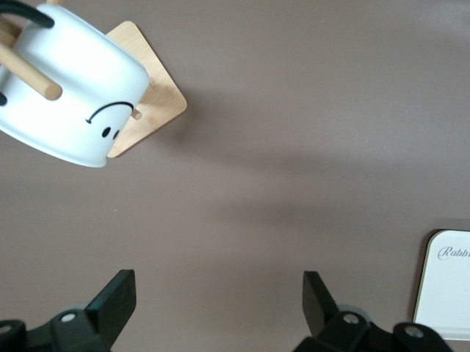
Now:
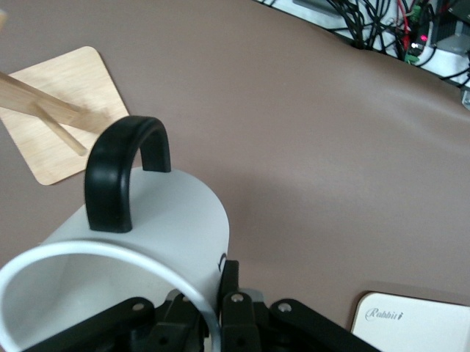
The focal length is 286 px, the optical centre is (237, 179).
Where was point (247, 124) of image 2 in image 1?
[287, 71]
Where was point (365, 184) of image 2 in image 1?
[424, 115]
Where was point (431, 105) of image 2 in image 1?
out of view
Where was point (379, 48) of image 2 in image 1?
out of view
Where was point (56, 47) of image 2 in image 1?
[100, 28]
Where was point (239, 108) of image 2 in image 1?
[277, 55]
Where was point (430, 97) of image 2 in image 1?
out of view
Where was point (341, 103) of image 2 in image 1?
[388, 30]
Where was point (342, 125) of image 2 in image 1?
[391, 55]
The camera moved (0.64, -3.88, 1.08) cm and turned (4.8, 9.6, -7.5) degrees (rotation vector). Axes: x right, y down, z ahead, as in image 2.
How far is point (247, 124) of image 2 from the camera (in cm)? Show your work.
Same point in image 1: (287, 71)
Lens distortion: small
Corrected for the turn = (287, 71) rotated by (-4.8, -9.6, 7.5) degrees = (249, 103)
Parallax in y = 103 - 124 = -21 px
Pixels from centre = 103 - 179 = -76 px
Depth = (focal length * move down - pixels from centre * move ahead) / parallax = (286 * (-3.88) - (-76) * 1.08) / (-21) = (-1109.68 - (-82.08)) / (-21) = -1027.6 / (-21) = 48.9 cm
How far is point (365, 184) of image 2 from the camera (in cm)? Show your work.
Same point in image 1: (424, 115)
Lens distortion: small
Corrected for the turn = (424, 115) rotated by (-4.8, -9.6, 7.5) degrees = (365, 164)
Parallax in y = 164 - 184 = -20 px
Pixels from centre = 164 - 179 = -15 px
Depth = (focal length * move down - pixels from centre * move ahead) / parallax = (286 * (-3.88) - (-15) * 1.08) / (-20) = (-1109.68 - (-16.2)) / (-20) = -1093.48 / (-20) = 54.7 cm
